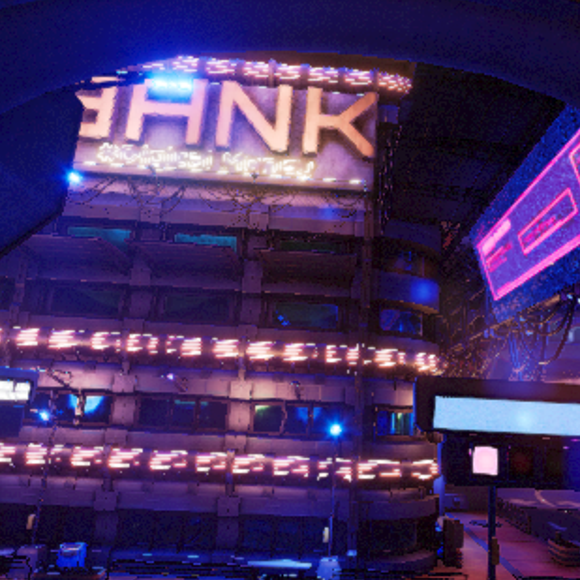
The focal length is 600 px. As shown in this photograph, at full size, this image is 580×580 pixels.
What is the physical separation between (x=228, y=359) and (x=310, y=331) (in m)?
3.81

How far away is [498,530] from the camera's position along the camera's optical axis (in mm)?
37462

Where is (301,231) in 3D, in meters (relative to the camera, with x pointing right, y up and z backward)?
(0.70, 2.84, -28.50)

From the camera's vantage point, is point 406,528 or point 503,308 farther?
point 406,528

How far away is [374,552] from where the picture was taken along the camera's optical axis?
85.7 feet

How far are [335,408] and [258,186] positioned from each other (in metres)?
10.8

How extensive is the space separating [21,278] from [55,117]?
1675 centimetres

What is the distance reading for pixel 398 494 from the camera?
1039 inches

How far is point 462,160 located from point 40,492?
2098 cm

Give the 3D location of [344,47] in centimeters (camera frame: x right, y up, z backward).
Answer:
(86, 371, -887)

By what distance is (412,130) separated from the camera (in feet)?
62.5

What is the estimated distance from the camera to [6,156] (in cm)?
1192

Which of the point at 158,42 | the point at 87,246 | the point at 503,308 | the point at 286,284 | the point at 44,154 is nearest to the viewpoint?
the point at 158,42

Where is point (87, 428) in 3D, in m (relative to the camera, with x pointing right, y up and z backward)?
(-8.36, -5.77, -27.52)

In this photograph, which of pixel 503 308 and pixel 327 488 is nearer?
pixel 503 308

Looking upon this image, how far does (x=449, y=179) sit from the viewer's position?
2281 cm

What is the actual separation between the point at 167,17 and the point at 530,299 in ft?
55.9

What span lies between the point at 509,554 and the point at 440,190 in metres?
19.6

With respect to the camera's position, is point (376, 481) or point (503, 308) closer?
point (503, 308)

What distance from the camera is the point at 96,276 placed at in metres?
28.7

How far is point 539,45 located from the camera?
25.3ft

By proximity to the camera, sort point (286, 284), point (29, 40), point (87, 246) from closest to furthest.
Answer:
point (29, 40), point (87, 246), point (286, 284)

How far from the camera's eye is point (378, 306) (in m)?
28.0
